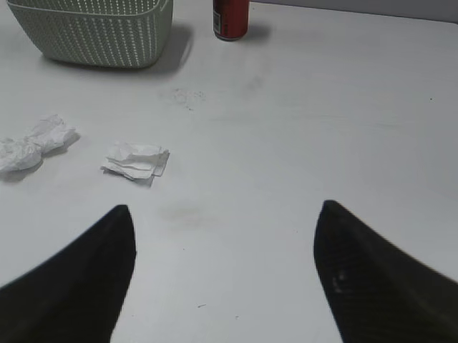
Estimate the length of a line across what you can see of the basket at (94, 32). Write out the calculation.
True size: about 15.7 cm
Edge pixels: (26, 34), (169, 34)
Size in the image = 169 - 26 = 143 px
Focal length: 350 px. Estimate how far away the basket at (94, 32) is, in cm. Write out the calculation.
Depth = focal length * true size / size in the image = 350 * 15.7 / 143 = 38.4 cm
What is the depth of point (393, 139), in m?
0.348
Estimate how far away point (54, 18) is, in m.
0.366
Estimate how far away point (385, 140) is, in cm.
34.8
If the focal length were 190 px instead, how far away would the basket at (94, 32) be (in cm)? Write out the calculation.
Depth = focal length * true size / size in the image = 190 * 15.7 / 143 = 20.9 cm
